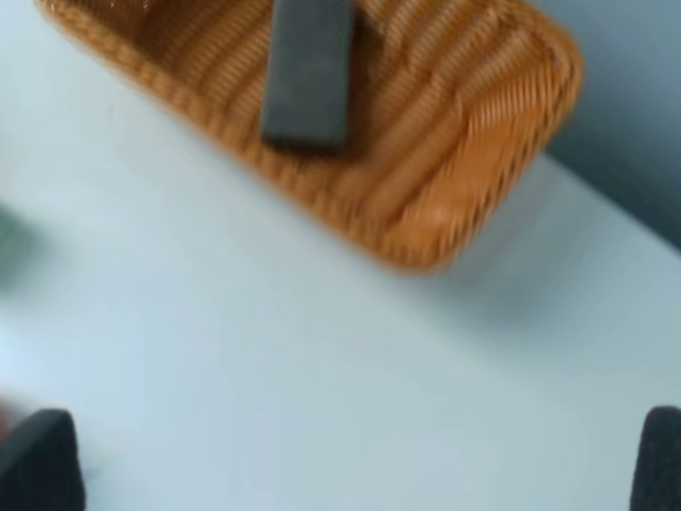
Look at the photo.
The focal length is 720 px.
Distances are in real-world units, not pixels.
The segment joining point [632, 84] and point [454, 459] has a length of 39cm.
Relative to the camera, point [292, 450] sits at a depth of 46cm.
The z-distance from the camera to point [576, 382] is 50cm.
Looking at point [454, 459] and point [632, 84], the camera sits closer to point [454, 459].
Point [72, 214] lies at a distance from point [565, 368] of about 35cm.
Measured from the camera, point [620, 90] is 67cm away.
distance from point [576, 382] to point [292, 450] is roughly 20cm
